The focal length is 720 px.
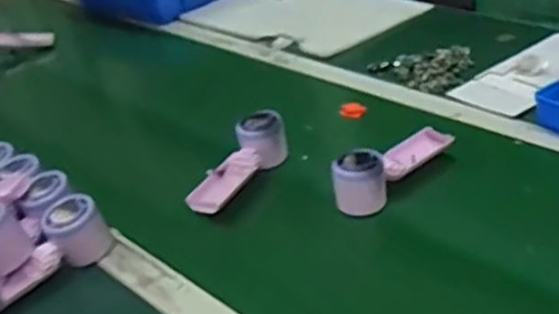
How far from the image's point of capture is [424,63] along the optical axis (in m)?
1.06

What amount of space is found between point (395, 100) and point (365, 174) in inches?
10.40

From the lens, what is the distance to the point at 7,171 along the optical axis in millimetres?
873

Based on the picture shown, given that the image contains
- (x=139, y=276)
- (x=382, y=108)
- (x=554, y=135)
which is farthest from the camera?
(x=382, y=108)

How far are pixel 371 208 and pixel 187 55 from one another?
582 millimetres

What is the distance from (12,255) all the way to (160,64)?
22.63 inches

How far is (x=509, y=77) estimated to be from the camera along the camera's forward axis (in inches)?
38.86

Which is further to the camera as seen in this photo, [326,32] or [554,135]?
[326,32]

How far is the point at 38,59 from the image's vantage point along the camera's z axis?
1427 mm

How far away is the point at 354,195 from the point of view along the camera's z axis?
763mm

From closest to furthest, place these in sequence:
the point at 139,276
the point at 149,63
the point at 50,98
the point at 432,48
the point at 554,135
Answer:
the point at 139,276 < the point at 554,135 < the point at 432,48 < the point at 149,63 < the point at 50,98

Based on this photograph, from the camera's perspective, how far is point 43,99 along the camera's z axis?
1419mm

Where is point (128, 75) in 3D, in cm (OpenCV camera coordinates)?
(-26.1, -14.2, 127.9)

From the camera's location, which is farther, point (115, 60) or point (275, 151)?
point (115, 60)

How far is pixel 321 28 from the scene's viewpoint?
1.43 metres

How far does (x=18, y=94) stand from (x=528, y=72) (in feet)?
3.15

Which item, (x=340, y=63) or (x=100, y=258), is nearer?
(x=100, y=258)

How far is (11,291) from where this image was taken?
2.470 ft

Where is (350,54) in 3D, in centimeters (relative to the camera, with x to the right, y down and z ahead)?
(11.3, -16.3, 113.6)

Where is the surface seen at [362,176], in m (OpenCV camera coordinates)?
(0.089, 0.020, 0.758)

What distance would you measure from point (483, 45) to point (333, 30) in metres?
0.40

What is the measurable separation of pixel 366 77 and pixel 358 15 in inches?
15.28

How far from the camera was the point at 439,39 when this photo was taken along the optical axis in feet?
3.69
